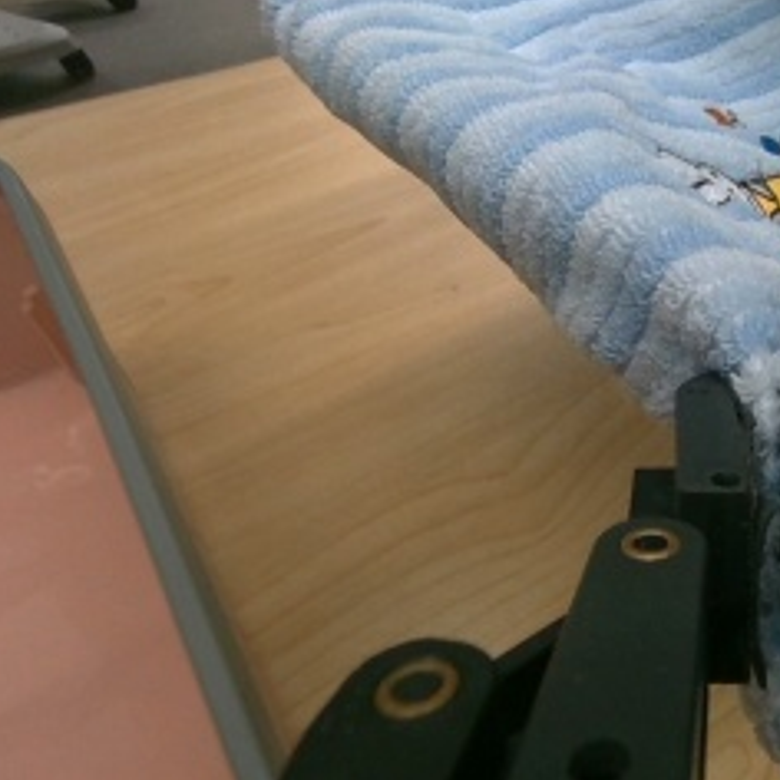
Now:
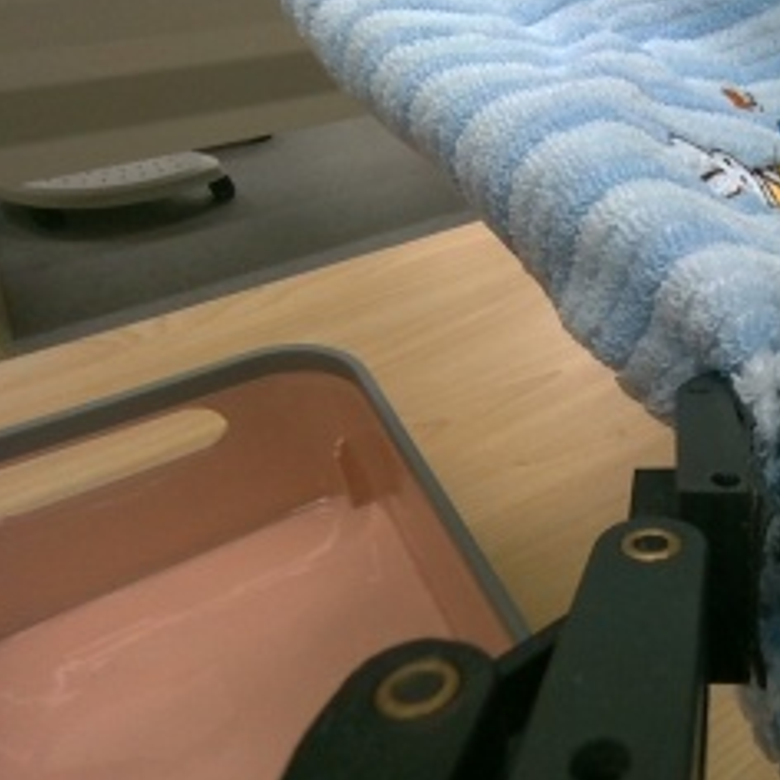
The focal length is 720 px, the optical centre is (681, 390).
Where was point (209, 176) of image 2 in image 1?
[59, 50]
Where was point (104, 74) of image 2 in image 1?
out of view
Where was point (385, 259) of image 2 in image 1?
[175, 91]
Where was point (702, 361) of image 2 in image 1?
moved
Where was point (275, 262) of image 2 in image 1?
hidden
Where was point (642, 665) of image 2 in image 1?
on the gripper
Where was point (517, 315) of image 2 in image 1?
[339, 154]
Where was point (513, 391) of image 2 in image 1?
[322, 241]
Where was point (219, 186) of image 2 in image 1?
[73, 63]
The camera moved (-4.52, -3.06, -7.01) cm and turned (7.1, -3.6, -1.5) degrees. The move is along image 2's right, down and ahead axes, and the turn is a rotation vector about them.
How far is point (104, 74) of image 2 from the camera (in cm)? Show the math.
Same point in image 1: out of view, so can't triangulate
Depth ≈ 108.1 cm
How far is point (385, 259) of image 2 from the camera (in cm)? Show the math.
Same point in image 1: (175, 91)
Lens distortion: small
Without the rotation = (175, 91) rotated by (-7.1, 3.6, 1.5) degrees = (265, 189)
Parallax in x = 265 - 385 = -120 px
Pixels from centre = 265 - 681 = -416 px
Depth = (focal length × move right - pixels from centre × move ahead) / parallax = (720 × (-4.52) - (-416) × (-7.01)) / (-120) = (-3254.4 - 2916.16) / (-120) = -6170.56 / (-120) = 51.4 cm
